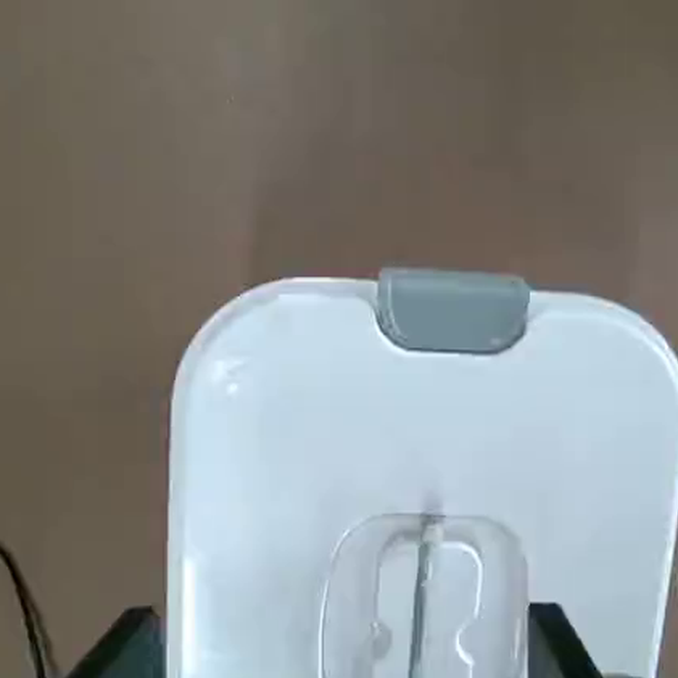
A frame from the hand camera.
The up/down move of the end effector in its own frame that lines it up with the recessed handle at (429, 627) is 2.9 inches down.
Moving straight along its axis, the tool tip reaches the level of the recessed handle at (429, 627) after 5.2 inches.
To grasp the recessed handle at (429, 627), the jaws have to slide right.
